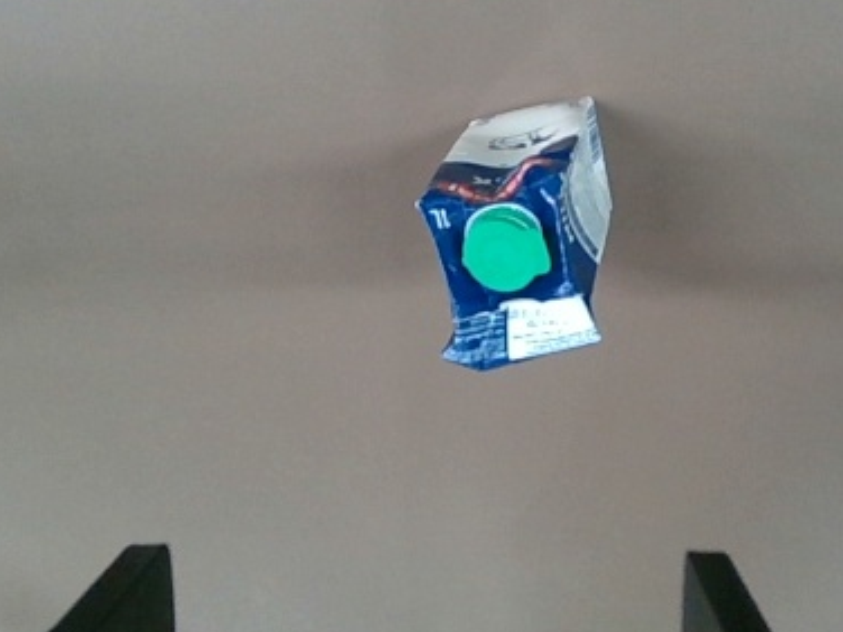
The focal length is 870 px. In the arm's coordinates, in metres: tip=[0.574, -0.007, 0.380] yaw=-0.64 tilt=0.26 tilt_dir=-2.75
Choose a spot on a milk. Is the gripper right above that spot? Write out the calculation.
Milk: pixel (521, 261)
Going straight down, the gripper lands at: (529, 234)
Gap right in the image ≈ -0.004 m
Gap up in the image ≈ -0.013 m
Image right, in the arm's axes = (cos(yaw), sin(yaw)) = (cos(-0.64), sin(-0.64)) = (0.802, -0.597)
Image up, in the arm's axes = (-sin(yaw), cos(yaw)) = (0.597, 0.802)
Move = gap right × image right + gap up × image up = -0.004 × (0.802, -0.597) + (-0.013) × (0.597, 0.802) = (-0.011, -0.008) m
New position = tip + move = (0.574, -0.007) + (-0.011, -0.008) = (0.563, -0.015) m
Distance to move = √((-0.011)² + (-0.008)²) = 0.014 m
Lined up (within 0.02 m)? 0.014 < 0.02, so yes
